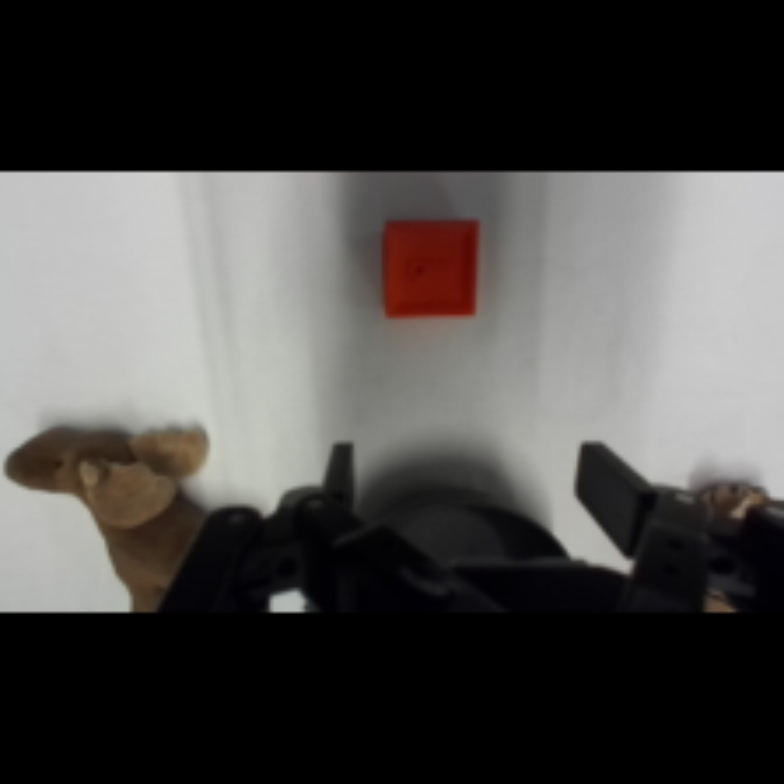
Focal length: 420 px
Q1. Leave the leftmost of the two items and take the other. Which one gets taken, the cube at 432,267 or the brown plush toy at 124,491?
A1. the cube

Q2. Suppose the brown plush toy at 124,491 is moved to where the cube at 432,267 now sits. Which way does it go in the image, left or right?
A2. right

